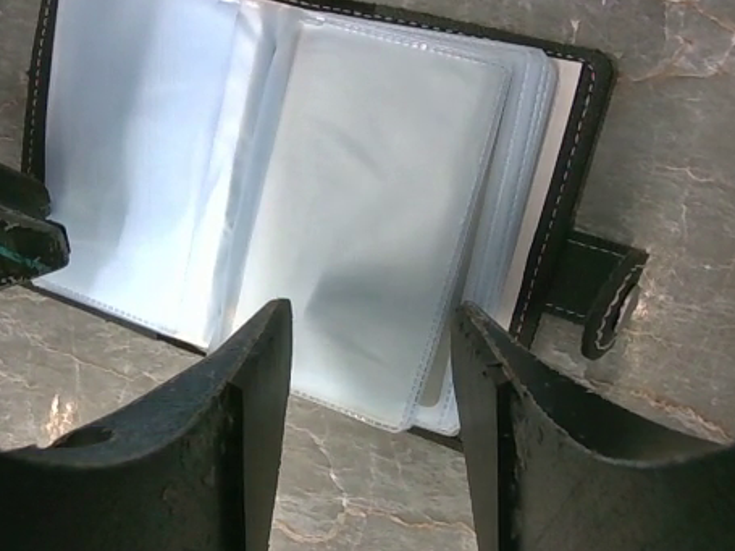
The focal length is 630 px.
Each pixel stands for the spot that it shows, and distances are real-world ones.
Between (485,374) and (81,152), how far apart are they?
0.135 m

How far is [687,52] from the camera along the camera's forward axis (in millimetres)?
138

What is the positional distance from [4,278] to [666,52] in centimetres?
17.1

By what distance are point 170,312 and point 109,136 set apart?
0.172 ft

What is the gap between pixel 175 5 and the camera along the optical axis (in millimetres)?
164

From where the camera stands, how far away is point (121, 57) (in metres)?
0.171

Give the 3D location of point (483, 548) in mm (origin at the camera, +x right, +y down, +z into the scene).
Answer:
(21, 50, 118)

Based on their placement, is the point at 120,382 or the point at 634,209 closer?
the point at 634,209

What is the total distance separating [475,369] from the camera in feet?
0.398

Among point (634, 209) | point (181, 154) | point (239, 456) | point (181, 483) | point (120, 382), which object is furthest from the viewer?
point (120, 382)

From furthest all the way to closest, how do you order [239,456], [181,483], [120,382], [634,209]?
[120,382]
[634,209]
[239,456]
[181,483]

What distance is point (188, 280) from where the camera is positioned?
0.581 feet

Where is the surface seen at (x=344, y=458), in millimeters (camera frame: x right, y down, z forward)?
(-6, 51, 180)

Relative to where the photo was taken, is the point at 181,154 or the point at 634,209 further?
the point at 181,154

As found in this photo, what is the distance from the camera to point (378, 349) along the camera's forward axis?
0.531 feet

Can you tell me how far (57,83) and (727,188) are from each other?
0.585 feet

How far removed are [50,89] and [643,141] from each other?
161 mm

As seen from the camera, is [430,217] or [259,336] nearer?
[259,336]

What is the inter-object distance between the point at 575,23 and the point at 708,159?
1.71 inches

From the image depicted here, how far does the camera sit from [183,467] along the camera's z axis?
0.071 m

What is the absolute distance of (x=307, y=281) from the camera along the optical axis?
0.541ft

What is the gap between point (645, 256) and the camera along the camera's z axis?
0.485 feet

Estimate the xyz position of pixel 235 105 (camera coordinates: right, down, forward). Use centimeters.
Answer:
(-3.4, -4.4, 16.3)
